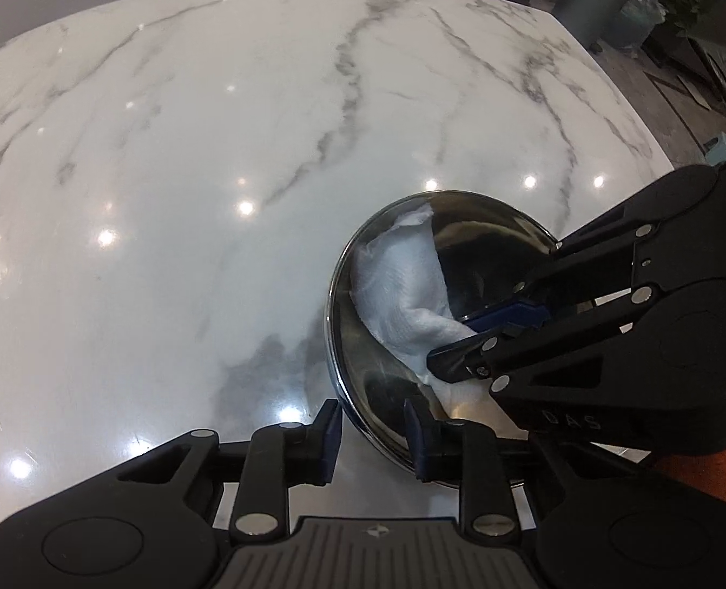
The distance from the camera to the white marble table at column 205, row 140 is 24 cm.
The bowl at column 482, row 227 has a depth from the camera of 19 cm.
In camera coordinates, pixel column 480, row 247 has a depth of 19 cm.
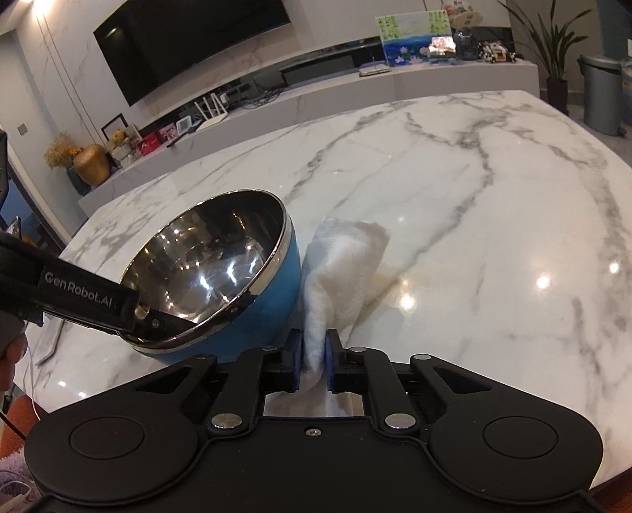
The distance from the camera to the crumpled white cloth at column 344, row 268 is 14 cm.
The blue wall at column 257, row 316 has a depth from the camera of 13 cm.
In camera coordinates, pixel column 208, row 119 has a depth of 155 cm.
